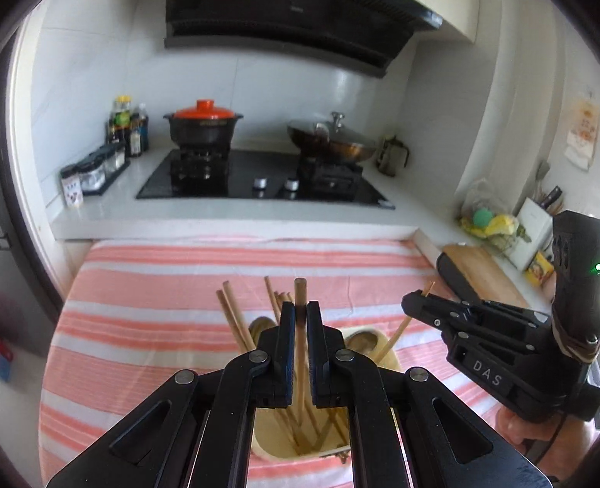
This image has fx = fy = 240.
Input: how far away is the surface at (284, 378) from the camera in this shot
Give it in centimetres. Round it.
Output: Roughly 7 cm
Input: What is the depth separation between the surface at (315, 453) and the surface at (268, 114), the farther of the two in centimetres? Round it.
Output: Roughly 67 cm
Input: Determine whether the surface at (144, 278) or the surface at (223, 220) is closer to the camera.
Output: The surface at (144, 278)
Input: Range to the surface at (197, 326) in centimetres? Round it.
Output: Roughly 33 cm
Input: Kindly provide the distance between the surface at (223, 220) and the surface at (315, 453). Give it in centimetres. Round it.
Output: Roughly 45 cm
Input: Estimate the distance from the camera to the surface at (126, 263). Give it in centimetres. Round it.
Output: Roughly 39 cm
